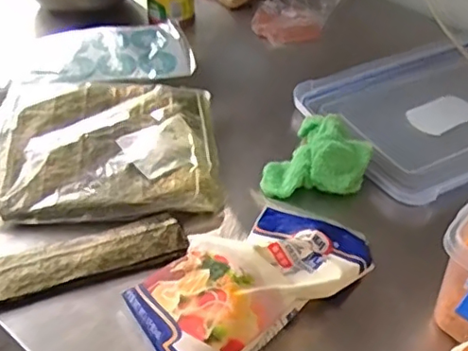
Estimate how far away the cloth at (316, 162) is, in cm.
64.3
